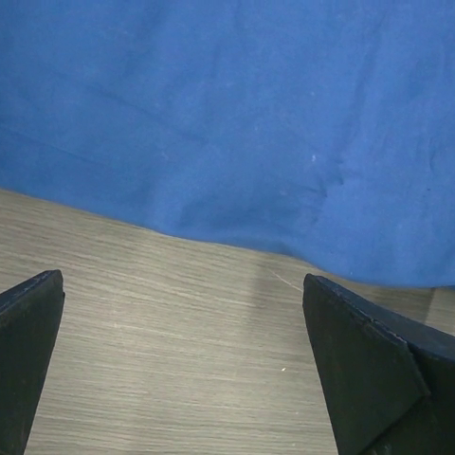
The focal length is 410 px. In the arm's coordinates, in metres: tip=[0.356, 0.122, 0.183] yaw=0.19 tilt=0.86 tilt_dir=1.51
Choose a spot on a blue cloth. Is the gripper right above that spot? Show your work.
Blue cloth: pixel (304, 128)
Going straight down, the gripper lands at: (123, 244)
Gap right in the picture ~ 0.142 m
Gap up in the picture ~ 0.091 m
Picture right, in the arm's axes = (cos(yaw), sin(yaw)) = (cos(0.19), sin(0.19)) = (0.982, 0.189)
Picture up, in the arm's axes = (-sin(yaw), cos(yaw)) = (-0.189, 0.982)
Move = gap right * picture right + gap up * picture up = 0.142 * (0.982, 0.189) + 0.091 * (-0.189, 0.982) = (0.122, 0.116) m
Target = tip + move = (0.356, 0.122) + (0.122, 0.116) = (0.478, 0.238) m
Length of the move = sqrt(0.122**2 + 0.116**2) = 0.168 m
Lined up (within 0.02 m)? 0.168 >= 0.02, so no
